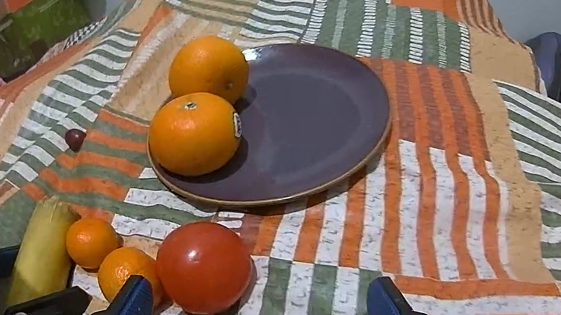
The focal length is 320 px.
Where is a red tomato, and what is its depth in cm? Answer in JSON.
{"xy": [204, 268], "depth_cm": 14.0}
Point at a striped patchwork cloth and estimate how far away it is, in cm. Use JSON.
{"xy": [449, 219], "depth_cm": 17.6}
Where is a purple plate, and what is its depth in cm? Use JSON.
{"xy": [319, 126], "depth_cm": 22.9}
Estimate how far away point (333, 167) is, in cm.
19.7
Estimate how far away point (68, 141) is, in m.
0.27
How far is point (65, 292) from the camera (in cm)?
14.9
